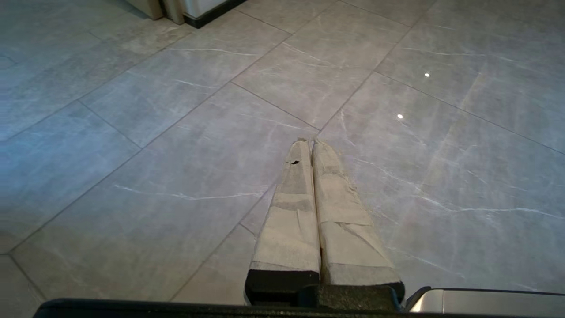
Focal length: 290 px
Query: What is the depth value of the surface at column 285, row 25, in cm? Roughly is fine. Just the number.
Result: 135
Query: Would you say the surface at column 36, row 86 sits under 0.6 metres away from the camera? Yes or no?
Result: no
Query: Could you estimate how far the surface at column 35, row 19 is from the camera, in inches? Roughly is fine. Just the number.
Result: 53
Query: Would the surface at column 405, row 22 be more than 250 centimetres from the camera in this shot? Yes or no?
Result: no
